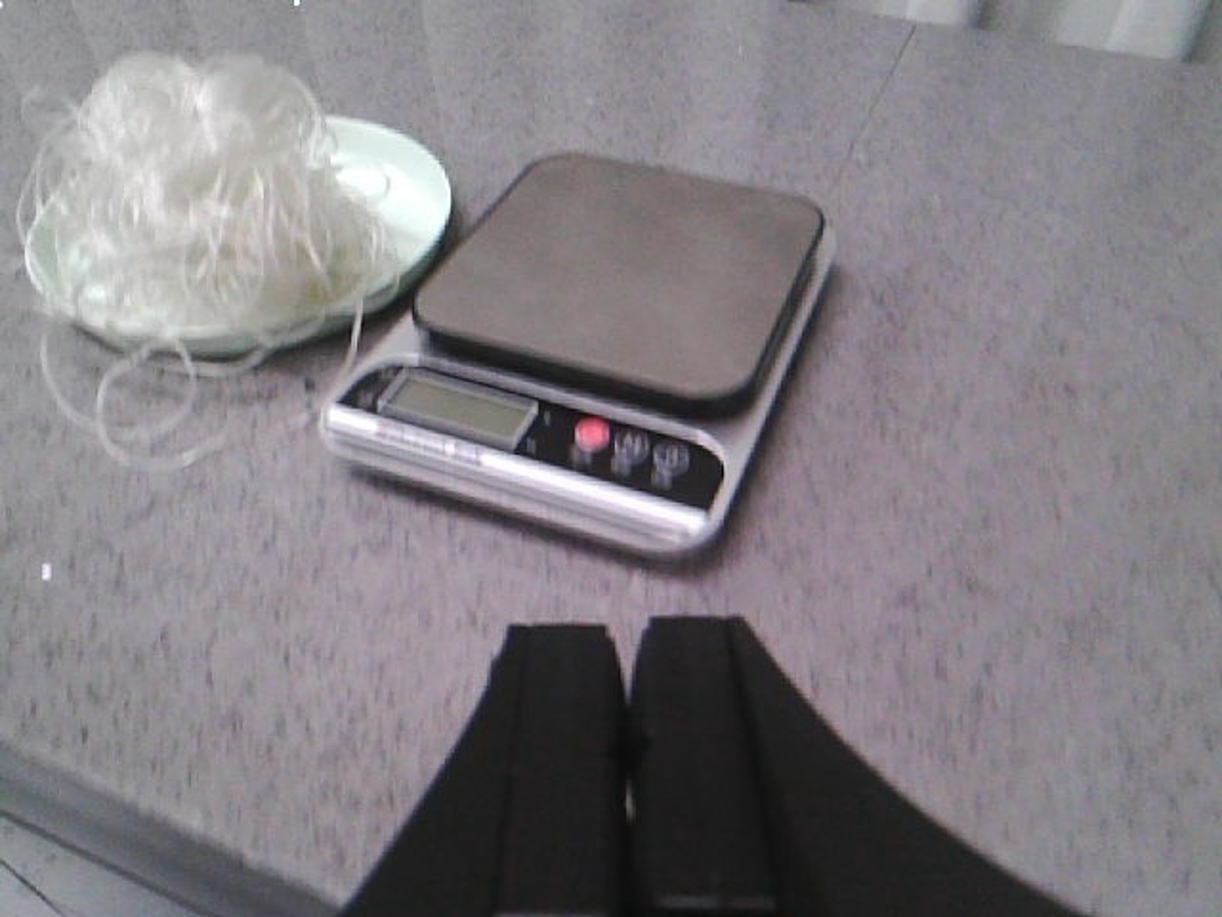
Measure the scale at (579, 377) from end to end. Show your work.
Physical size ≈ 14.2 cm
Edge pixels: (425, 282), (776, 395)
Size in pixels = √((776 − 425)² + (395 − 282)²) = 369 px
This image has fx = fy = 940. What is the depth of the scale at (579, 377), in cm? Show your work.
Depth = focal length × physical size / size in pixels = 940 × 14.2 / 369 = 36.2 cm
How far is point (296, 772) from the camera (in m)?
0.263
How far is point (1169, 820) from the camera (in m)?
0.257
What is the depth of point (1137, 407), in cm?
37.3
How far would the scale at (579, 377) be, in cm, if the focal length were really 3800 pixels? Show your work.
Depth = focal length × physical size / size in pixels = 3800 × 14.2 / 369 = 146.2 cm
